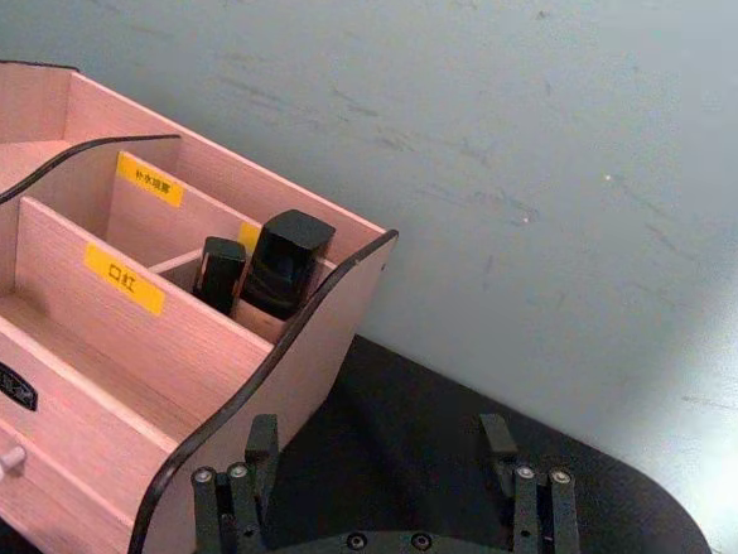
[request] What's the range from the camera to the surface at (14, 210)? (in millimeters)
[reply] 246mm from the camera.
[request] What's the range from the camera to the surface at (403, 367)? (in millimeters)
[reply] 431mm from the camera.
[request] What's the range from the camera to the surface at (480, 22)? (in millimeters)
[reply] 342mm from the camera.
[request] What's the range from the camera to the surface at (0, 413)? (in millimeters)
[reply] 205mm from the camera.
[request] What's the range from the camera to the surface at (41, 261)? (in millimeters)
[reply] 253mm from the camera.
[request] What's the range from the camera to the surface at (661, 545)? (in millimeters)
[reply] 360mm from the camera.
